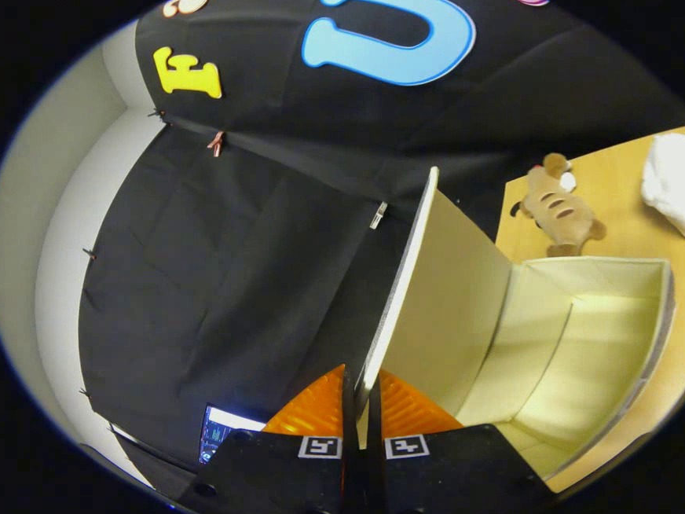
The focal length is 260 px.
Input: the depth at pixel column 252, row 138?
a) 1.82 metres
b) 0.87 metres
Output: b
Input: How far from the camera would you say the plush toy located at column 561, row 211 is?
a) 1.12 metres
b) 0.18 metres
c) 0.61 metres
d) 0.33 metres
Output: d
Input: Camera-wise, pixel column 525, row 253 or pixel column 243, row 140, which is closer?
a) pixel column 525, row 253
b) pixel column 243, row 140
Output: a
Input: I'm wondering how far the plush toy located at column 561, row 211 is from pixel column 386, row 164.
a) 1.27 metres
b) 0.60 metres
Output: b
